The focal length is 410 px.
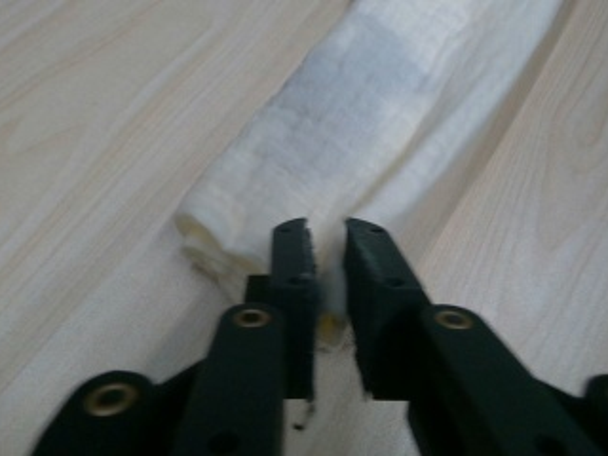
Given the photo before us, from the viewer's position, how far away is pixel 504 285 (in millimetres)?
140

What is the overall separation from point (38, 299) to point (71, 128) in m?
0.066

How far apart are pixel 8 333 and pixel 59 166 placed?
0.196ft

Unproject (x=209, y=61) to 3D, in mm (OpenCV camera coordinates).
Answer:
(-39, -69, 170)

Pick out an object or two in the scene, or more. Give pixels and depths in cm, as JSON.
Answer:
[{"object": "cloth", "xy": [382, 105], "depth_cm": 13.8}]

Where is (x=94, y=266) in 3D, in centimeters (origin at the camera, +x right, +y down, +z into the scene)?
(-6.9, 1.3, 13.3)

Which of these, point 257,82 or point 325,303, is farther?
point 257,82

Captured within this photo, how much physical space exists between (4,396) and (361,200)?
0.119 metres

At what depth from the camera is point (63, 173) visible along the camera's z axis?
145 mm

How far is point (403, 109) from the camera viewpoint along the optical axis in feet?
0.481

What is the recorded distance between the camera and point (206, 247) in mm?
110

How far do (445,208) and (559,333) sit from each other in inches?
2.14

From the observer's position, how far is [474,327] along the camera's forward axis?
2.77 inches

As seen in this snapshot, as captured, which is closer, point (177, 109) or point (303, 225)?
point (303, 225)

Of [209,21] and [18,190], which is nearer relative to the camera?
[18,190]

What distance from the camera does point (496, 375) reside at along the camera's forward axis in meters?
0.059

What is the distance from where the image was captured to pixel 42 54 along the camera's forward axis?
165 millimetres

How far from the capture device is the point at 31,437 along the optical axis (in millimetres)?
114
